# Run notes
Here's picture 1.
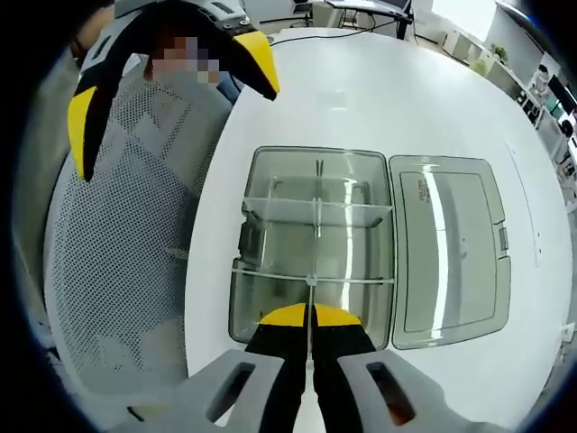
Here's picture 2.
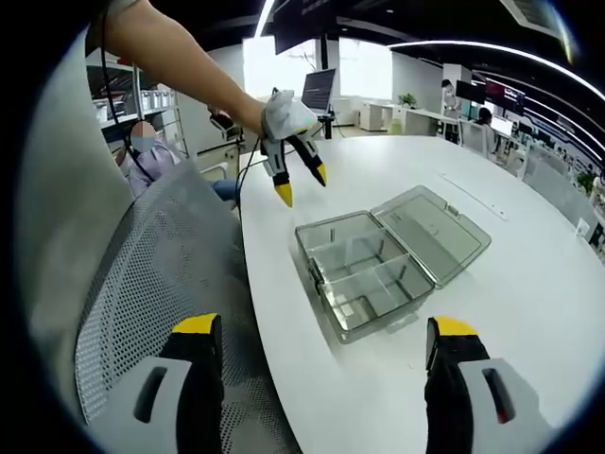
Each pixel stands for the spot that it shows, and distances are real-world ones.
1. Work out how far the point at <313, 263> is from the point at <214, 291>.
The distance is about 136 millimetres.
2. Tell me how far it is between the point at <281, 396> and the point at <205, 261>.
Roughly 196 millimetres.
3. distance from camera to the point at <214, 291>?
It's about 223 millimetres away.
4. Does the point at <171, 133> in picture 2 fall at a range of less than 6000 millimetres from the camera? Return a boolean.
True
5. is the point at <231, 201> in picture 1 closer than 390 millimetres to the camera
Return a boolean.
True
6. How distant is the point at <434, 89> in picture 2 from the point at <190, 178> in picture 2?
Roughly 6452 millimetres in a straight line.
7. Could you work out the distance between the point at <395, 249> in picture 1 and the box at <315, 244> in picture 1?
It comes to 75 millimetres.
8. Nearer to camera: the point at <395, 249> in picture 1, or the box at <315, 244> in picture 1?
The point at <395, 249> in picture 1, I think.
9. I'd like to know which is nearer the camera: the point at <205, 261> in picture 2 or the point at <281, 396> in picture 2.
It looks like the point at <281, 396> in picture 2 is nearer.
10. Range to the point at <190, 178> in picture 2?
283 millimetres or so.
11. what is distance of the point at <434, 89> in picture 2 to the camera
The point at <434, 89> in picture 2 sits about 3931 millimetres away.
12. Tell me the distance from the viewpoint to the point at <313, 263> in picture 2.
Its depth is about 228 millimetres.
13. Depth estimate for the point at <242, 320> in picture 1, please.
Around 120 millimetres.
